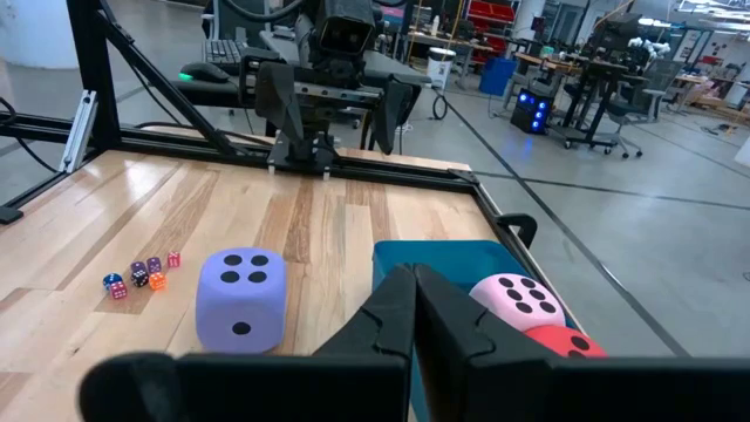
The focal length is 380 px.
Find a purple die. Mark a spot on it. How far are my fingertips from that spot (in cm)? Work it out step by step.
Where the fingertips would meet: pixel (412, 277), depth ≈ 10.9 cm
Purple die: pixel (240, 298), depth ≈ 34.2 cm
Forward = object depth - fingertip depth = 34.2 - 10.9 = 23.3 cm
Right of the fingertips ≈ -13.2 cm
Down from the fingertips ≈ 5.9 cm
Distance = √(forward² + right² + down²) = √(23.3² + (-13.2)² + 5.9²) = 27.4 cm
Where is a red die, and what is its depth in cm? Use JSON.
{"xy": [564, 340], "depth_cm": 35.5}
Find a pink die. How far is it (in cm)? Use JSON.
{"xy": [511, 294], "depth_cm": 40.1}
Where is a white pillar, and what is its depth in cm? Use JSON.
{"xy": [38, 46], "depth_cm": 339.2}
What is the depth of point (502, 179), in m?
3.173
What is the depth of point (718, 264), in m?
2.534
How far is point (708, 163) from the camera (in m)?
4.768
